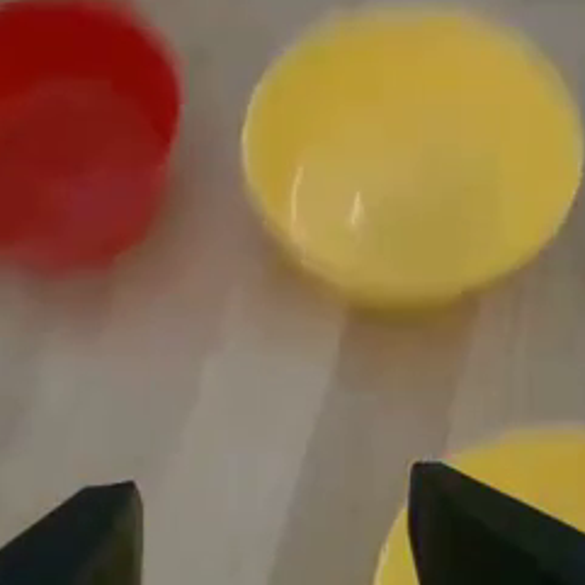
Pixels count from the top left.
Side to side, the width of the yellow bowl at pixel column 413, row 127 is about 120 mm.
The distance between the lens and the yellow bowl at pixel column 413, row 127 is 333 mm.
